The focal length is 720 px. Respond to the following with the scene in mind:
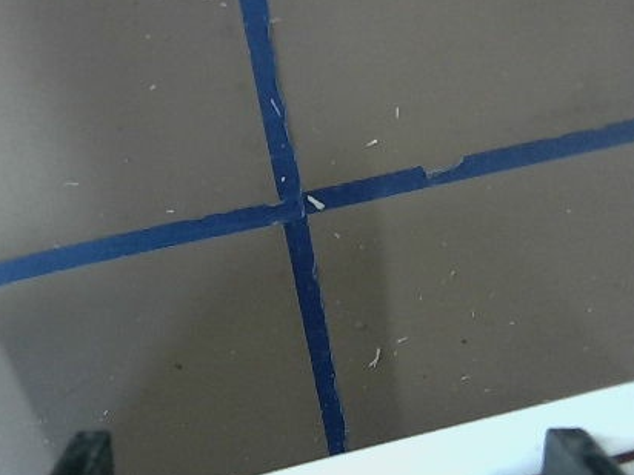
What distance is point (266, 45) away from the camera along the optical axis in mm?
262

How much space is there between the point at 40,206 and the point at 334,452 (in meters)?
0.175

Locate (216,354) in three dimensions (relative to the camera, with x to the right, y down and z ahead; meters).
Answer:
(-0.044, 0.051, 0.308)

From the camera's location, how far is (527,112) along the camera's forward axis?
288mm

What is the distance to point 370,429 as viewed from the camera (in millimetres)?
337

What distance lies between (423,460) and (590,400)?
0.153ft

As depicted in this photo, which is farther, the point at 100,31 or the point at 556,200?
the point at 556,200

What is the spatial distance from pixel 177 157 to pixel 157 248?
0.038m

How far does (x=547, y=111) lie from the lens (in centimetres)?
28.9

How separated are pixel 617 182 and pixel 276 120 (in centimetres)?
14.5

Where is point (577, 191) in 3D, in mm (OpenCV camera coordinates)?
(107, -19, 305)

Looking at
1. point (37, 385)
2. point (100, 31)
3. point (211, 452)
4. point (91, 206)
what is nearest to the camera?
point (100, 31)

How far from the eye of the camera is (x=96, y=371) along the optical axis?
11.89 inches

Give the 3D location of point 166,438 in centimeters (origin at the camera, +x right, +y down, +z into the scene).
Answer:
(-6.8, 9.2, 32.1)

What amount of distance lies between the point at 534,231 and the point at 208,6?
0.529 feet

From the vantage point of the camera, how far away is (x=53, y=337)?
11.52 inches

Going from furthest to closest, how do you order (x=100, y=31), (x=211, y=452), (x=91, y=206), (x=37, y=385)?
(x=211, y=452) → (x=37, y=385) → (x=91, y=206) → (x=100, y=31)

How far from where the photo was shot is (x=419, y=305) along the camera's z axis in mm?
314

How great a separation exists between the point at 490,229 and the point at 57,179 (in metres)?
0.175

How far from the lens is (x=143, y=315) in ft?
0.969

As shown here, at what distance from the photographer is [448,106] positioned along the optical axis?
282 mm

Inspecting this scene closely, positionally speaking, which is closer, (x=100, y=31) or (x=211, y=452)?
(x=100, y=31)
